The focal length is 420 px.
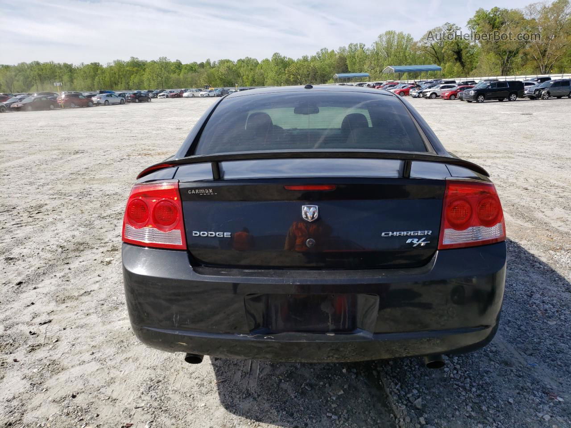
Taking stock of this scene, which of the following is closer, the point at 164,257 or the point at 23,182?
the point at 164,257

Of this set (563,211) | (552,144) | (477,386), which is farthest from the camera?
(552,144)

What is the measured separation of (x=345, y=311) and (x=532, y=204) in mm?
5259

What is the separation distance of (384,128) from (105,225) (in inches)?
160

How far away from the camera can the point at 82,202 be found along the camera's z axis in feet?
21.9

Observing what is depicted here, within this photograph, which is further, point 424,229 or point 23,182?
point 23,182

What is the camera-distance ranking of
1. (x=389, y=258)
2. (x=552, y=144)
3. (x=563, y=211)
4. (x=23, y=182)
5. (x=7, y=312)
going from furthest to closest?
1. (x=552, y=144)
2. (x=23, y=182)
3. (x=563, y=211)
4. (x=7, y=312)
5. (x=389, y=258)

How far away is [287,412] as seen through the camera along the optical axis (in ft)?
7.26

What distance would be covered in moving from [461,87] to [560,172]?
38705mm

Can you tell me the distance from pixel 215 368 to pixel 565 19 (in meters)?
85.3

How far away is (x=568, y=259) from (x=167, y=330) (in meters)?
3.92

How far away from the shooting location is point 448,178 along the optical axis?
1.96 metres

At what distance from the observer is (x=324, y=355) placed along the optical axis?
1.95m

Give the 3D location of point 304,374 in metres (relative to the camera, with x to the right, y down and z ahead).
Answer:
(0.12, 0.96, 2.52)

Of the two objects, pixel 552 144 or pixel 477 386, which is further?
pixel 552 144

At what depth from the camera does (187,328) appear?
201 cm

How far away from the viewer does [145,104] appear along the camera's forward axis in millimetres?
55406

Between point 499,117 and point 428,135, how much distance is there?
67.9ft

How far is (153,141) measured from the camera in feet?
48.6

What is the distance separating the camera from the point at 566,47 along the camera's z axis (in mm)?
69062

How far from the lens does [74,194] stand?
284 inches

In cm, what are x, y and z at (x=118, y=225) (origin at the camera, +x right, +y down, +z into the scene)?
(-216, 15, 544)

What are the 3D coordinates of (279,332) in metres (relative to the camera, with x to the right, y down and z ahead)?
(-0.03, 0.55, 1.93)
